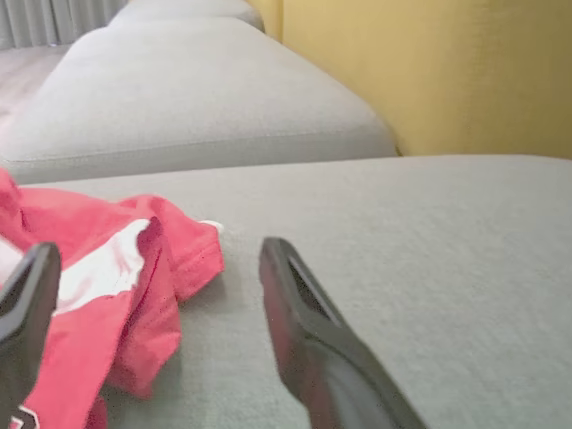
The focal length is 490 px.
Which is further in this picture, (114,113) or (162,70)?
(162,70)

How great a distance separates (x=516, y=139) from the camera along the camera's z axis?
0.640 metres

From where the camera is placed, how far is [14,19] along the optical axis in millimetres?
3177

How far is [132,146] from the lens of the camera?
609mm

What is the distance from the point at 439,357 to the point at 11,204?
0.232m

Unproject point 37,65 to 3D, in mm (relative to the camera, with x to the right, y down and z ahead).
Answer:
(-1464, -907, 2703)

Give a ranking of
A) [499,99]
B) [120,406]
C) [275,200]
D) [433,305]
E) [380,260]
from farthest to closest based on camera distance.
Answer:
[499,99] > [275,200] > [380,260] > [433,305] > [120,406]

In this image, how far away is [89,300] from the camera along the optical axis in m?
0.222

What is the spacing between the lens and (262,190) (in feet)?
1.325

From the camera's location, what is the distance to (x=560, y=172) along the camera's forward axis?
18.86 inches

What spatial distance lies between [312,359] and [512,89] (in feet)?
1.982

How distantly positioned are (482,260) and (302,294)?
25.6 cm

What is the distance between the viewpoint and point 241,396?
0.710ft

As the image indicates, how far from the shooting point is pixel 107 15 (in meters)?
3.319

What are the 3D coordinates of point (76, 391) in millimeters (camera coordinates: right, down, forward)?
(-81, 71, 181)

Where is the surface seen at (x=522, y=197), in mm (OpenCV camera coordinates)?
(168, -12, 415)

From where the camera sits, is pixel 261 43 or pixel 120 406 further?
pixel 261 43

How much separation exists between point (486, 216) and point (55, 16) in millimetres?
3648

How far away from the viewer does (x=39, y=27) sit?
3243 mm

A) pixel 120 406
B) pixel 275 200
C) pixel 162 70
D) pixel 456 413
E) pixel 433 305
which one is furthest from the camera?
pixel 162 70

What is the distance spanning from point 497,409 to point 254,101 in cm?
54.3

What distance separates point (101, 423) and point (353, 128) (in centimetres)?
56.5

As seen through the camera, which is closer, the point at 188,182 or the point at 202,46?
the point at 188,182
